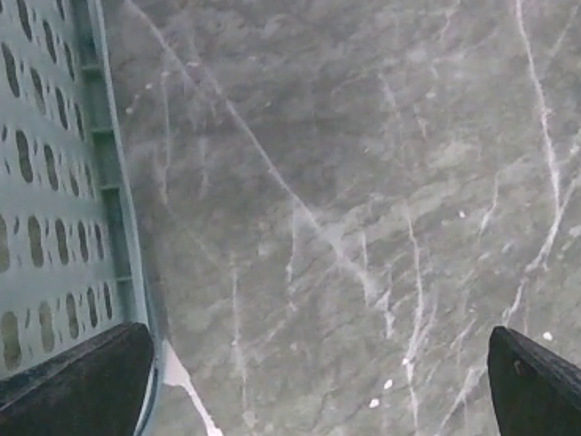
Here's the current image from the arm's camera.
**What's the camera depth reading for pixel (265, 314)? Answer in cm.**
27.4cm

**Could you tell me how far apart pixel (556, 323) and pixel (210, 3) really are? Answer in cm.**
22.0cm

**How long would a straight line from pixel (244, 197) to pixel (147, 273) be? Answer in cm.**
5.3cm

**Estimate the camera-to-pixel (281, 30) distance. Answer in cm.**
28.1cm

